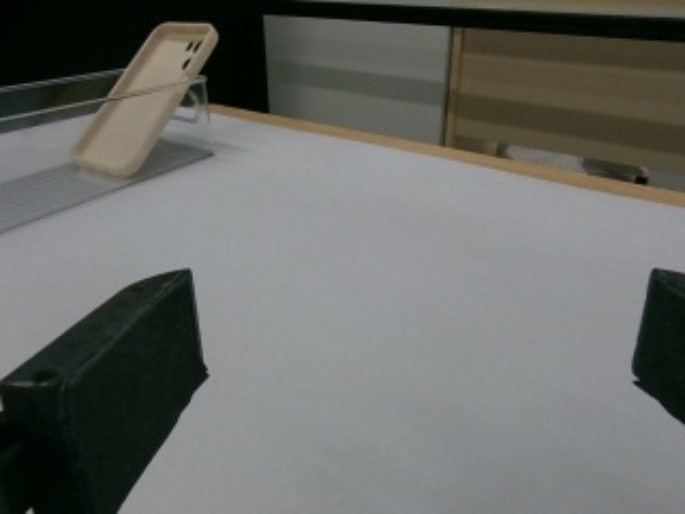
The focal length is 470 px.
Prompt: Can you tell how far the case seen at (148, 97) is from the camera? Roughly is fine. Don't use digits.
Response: forty centimetres

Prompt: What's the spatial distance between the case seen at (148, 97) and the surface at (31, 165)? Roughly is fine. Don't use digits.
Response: eleven centimetres

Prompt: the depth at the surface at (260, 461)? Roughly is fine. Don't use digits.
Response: eighteen centimetres

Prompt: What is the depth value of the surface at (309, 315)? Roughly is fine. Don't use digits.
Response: twenty-five centimetres

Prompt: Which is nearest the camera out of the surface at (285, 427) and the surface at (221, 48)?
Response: the surface at (285, 427)

